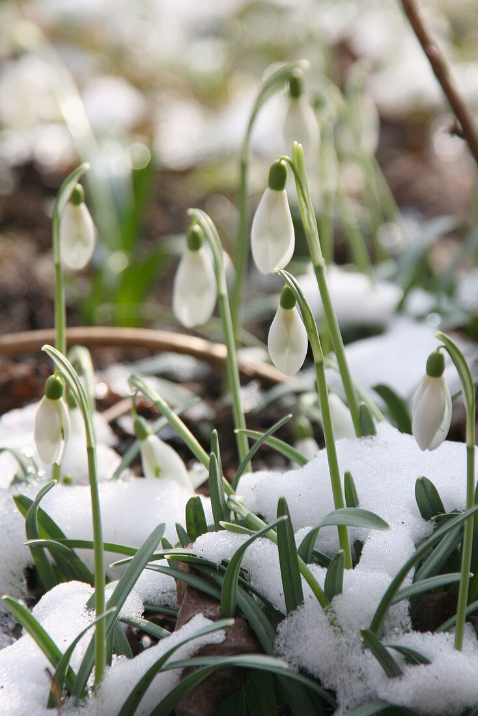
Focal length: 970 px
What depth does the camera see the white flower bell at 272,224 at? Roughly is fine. ~26 cm.
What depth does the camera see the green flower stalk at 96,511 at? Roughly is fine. ~22 cm.
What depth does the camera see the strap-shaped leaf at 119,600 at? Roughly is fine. ~23 cm.
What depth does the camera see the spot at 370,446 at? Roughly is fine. ~28 cm.
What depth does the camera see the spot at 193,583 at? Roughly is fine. ~25 cm.
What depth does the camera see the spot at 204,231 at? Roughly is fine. ~30 cm.
